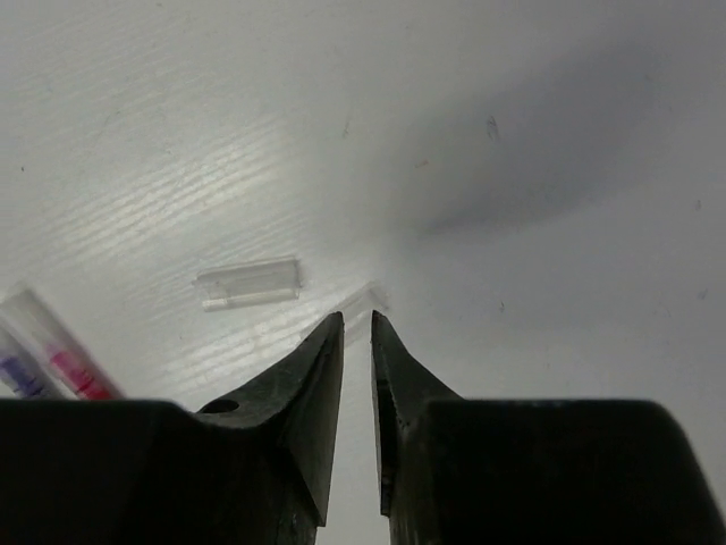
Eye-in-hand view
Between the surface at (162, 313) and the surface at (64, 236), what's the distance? 50 mm
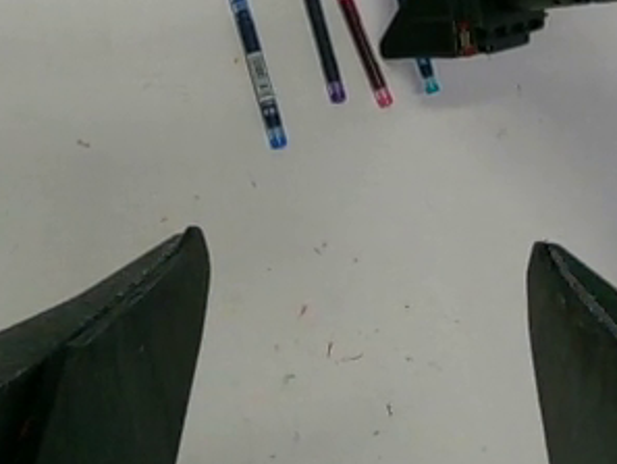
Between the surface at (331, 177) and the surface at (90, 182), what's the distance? 145 mm
